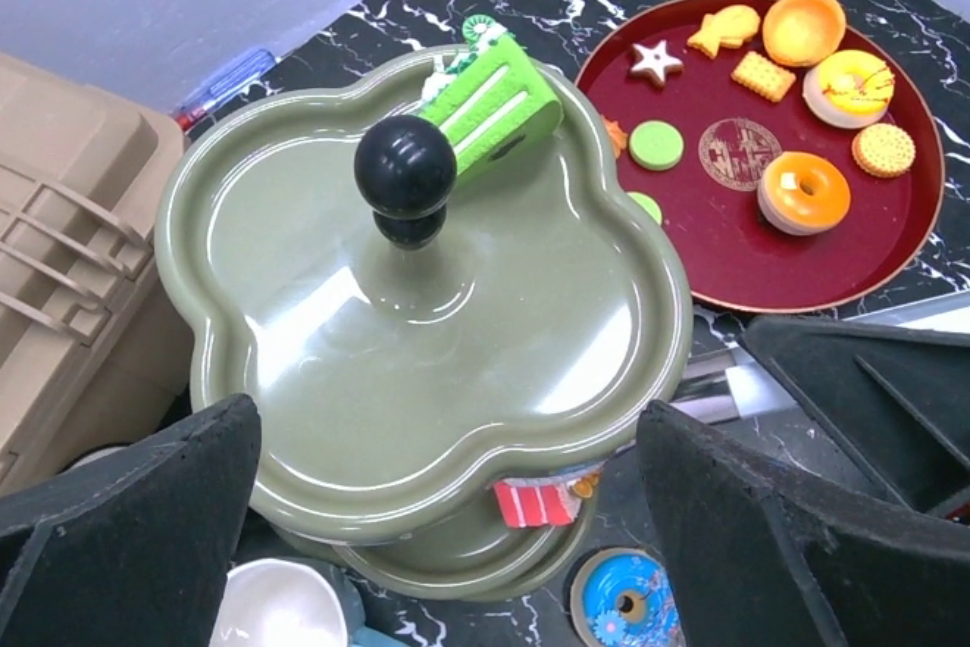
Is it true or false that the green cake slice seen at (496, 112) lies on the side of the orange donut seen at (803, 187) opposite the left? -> false
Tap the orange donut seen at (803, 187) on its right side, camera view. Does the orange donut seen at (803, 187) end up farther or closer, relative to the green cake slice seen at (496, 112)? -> closer
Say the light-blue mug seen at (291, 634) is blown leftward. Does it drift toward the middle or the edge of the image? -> the edge
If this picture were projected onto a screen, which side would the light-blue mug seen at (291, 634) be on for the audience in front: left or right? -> left
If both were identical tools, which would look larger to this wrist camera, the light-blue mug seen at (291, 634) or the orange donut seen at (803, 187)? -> the light-blue mug
